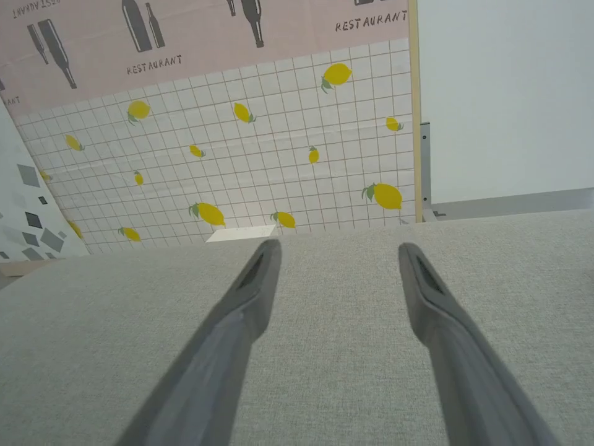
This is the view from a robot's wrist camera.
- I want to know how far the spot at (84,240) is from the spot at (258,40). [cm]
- 101.1 centimetres
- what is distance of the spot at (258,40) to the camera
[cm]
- 78.4 centimetres
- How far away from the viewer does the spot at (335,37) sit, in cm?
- 74.1 centimetres
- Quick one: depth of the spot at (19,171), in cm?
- 114.4 centimetres
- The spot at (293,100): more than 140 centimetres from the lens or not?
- no
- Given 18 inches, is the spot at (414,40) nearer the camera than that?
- no
